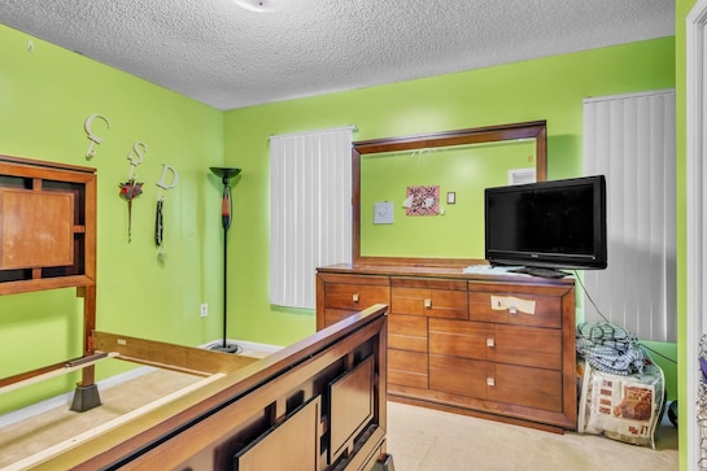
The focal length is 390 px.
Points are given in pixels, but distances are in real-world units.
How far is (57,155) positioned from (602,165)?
12.2ft

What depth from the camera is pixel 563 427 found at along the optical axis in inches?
90.7

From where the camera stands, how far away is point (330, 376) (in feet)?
4.87

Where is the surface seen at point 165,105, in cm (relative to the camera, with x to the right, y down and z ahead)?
(-166, -115, 345)

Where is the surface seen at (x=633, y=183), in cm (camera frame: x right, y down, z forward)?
(184, -34, 251)

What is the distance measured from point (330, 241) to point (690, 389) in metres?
2.60

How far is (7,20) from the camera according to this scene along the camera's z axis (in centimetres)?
234

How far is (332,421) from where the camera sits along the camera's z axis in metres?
1.43

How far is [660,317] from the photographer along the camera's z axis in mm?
2489

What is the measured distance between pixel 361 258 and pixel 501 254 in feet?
3.97

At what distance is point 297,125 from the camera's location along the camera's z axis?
3752 millimetres

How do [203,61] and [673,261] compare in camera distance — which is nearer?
[673,261]

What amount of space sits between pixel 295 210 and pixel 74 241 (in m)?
1.75

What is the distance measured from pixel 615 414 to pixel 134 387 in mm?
3284

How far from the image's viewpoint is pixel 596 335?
8.02 feet

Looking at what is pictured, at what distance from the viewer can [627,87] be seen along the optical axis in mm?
2590

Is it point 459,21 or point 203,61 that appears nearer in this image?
point 459,21

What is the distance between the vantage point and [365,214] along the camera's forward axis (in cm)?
346

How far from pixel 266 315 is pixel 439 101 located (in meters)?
2.58

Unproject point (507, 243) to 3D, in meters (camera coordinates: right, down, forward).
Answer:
(1.06, 0.05, 2.64)
